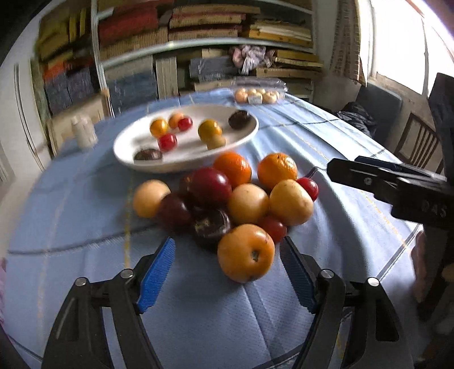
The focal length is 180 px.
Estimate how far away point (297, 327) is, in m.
0.097
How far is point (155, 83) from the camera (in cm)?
105.4
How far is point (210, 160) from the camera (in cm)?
20.2
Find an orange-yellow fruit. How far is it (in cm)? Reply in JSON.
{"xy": [246, 257], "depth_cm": 11.2}
